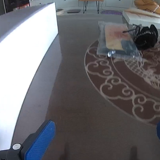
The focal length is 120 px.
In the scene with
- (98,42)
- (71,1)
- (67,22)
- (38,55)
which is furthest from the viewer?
(71,1)

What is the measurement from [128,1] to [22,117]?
290.4 centimetres

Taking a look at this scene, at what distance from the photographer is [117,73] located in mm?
212

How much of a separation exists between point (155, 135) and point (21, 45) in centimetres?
23.8

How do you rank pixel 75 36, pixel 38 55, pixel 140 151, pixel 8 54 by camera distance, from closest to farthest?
pixel 140 151 → pixel 8 54 → pixel 38 55 → pixel 75 36

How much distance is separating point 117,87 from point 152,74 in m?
0.08

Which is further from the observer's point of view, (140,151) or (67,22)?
(67,22)

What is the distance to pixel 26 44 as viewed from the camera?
192mm

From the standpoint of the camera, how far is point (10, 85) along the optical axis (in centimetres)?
15.5

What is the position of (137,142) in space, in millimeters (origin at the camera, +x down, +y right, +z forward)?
(78, 68, 124)

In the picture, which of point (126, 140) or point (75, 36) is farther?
point (75, 36)

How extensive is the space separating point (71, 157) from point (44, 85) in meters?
0.13

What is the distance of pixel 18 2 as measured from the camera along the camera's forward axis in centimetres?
238.9

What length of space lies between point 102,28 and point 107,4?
8.260 ft

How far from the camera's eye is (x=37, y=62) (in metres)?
0.24

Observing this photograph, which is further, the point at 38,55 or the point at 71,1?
the point at 71,1

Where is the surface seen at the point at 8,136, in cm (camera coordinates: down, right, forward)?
(7.4, -10.5, 13.6)

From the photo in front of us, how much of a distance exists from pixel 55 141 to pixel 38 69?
15.2 cm

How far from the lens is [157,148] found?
4.39 inches

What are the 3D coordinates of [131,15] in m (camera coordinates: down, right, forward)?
(-0.270, 0.194, 0.415)

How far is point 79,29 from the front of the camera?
36.7 cm

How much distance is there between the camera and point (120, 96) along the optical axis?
0.18 meters

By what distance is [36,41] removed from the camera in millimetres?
226
